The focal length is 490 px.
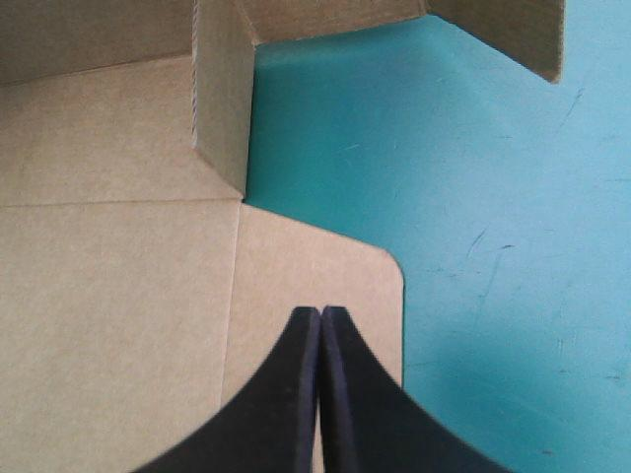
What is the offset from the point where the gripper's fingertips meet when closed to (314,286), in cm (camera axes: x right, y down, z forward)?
(-0.2, 0.5, 12.9)

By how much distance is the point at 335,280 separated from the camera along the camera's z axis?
0.248 metres

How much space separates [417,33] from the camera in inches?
10.64

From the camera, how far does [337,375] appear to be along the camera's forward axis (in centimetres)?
8.7

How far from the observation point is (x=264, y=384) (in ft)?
0.272

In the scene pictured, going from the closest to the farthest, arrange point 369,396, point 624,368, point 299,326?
point 369,396 < point 299,326 < point 624,368

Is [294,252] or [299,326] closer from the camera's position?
[299,326]

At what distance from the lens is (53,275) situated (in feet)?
1.001

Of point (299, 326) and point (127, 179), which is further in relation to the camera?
point (127, 179)

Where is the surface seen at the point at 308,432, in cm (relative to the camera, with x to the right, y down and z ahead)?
(-0.1, 3.1, 6.9)

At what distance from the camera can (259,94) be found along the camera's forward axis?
29.4 centimetres

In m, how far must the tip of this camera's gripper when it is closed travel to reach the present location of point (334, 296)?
0.125

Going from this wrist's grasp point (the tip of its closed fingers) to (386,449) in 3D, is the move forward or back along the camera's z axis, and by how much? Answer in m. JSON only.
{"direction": "back", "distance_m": 0.058}

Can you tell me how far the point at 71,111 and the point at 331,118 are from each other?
0.185 meters

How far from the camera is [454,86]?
25.6 cm

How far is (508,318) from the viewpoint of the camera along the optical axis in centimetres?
22.2

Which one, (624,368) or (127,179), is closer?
(624,368)

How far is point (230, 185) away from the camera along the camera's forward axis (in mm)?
280

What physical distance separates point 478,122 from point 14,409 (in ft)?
1.021

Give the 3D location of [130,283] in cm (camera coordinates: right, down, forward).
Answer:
(-10.7, 4.1, 28.5)

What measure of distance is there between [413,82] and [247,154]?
101mm

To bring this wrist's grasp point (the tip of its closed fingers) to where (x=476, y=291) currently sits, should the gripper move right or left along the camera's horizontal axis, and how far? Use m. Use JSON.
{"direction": "right", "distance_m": 0.074}

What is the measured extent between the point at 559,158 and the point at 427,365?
116mm

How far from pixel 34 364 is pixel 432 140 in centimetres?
26.6

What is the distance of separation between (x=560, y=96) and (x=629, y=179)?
0.051 m

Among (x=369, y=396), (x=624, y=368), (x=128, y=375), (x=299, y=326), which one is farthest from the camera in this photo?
(x=128, y=375)

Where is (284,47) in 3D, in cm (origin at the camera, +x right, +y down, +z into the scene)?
(-1.8, -10.1, 29.6)
